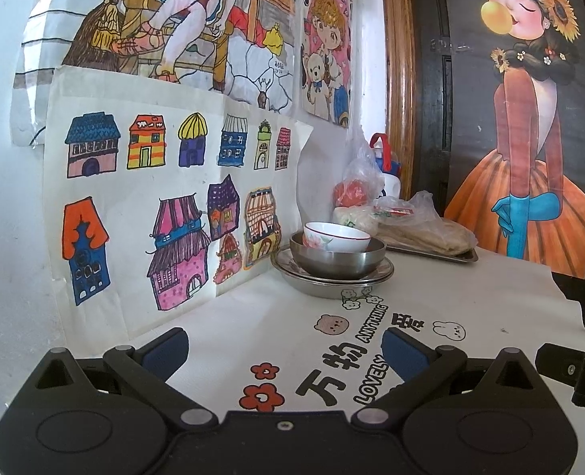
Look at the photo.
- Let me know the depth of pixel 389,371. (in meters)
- Approximately 0.228 meters.
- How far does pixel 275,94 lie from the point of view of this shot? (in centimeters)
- Approximately 38.6 centimeters.
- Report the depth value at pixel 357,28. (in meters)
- Approximately 0.637 meters.
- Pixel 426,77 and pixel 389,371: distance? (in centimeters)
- Approximately 93.3 centimeters.
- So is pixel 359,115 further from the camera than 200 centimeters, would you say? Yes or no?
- No.
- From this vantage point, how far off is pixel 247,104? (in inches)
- Approximately 13.3 inches.
